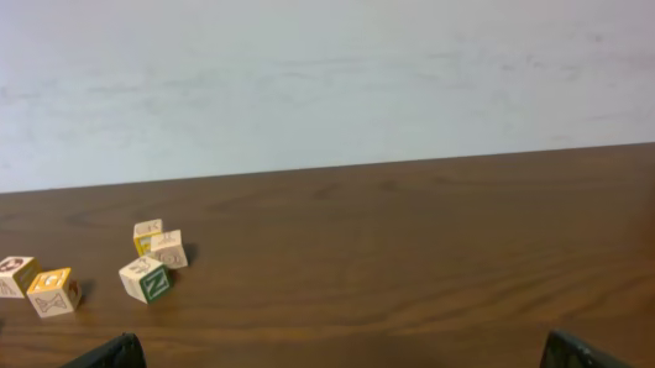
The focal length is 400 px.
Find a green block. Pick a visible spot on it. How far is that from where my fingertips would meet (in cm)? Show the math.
Where the fingertips would meet: pixel (334, 367), depth: about 9.5 cm
Green block: pixel (156, 283), depth: about 37.2 cm
Ahead = object depth - fingertip depth = 37.2 - 9.5 = 27.7 cm
Right of the fingertips: about -16.6 cm
Down from the fingertips: about 2.4 cm
Straight-line distance = sqrt(ahead^2 + right^2 + down^2) = sqrt(27.7^2 + (-16.6)^2 + 2.4^2) = 32.4 cm
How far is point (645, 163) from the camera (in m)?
0.563
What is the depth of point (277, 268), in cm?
40.3
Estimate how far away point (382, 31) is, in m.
0.517
